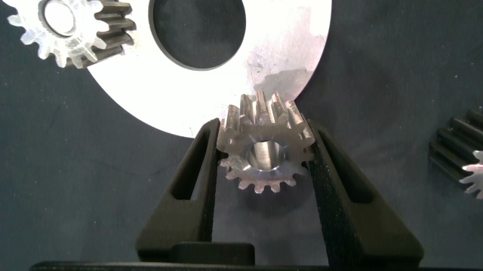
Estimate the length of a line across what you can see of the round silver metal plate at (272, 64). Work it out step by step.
True size ≈ 13.0 cm
Opposite edges: (88, 68), (315, 68)
Size in the image = 315 - 88 = 227 px
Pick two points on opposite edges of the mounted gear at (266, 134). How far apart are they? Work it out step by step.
True size ≈ 4.4 cm
Opposite edges: (261, 192), (269, 100)
Size in the image = √((269 - 261)² + (192 - 100)²) = 92 px
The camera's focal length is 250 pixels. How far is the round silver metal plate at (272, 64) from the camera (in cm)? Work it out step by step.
Depth = focal length × true size / size in the image = 250 × 13.0 / 227 = 14.3 cm
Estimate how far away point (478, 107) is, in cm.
15.4
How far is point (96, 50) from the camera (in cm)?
11.2
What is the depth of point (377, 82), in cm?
14.7
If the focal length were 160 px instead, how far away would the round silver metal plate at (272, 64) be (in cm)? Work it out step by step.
Depth = focal length × true size / size in the image = 160 × 13.0 / 227 = 9.2 cm
